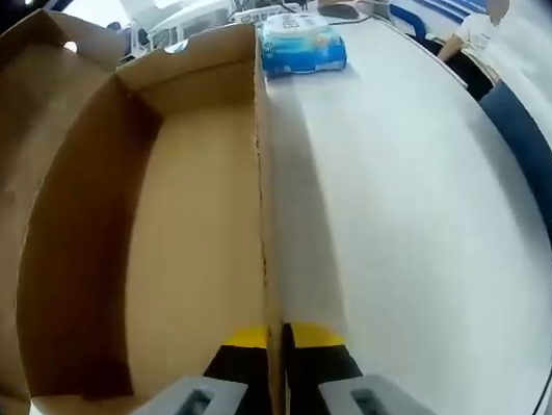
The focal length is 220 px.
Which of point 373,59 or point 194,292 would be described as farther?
point 373,59

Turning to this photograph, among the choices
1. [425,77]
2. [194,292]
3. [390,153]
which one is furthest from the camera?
[425,77]

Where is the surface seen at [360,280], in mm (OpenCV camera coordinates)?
(52, 44, 123)

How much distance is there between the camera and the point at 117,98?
6.57 inches

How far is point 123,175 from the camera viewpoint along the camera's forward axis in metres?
0.176

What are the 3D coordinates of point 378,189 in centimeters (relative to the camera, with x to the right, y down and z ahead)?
(7.5, -1.4, 14.8)

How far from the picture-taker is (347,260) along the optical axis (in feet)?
0.428

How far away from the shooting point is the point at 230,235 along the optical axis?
0.488 ft

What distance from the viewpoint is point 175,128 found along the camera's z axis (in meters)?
0.214

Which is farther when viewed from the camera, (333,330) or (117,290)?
(117,290)

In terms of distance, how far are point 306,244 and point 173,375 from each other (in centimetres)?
13.4

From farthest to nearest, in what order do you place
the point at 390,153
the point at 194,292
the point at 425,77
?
the point at 425,77
the point at 390,153
the point at 194,292

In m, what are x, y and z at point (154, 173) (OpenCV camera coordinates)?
(-0.118, -0.036, 0.190)

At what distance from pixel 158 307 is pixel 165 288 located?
1.6 cm

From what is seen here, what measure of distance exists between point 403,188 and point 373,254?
0.058m

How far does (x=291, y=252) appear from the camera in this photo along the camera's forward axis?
0.457 feet

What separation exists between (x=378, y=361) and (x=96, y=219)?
232 millimetres

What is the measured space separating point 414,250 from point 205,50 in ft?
0.793

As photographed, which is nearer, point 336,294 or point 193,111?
point 336,294

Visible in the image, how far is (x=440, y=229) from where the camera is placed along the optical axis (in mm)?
126

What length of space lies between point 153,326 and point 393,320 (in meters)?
0.166

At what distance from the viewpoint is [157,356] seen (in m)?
0.115

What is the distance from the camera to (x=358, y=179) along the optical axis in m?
0.155
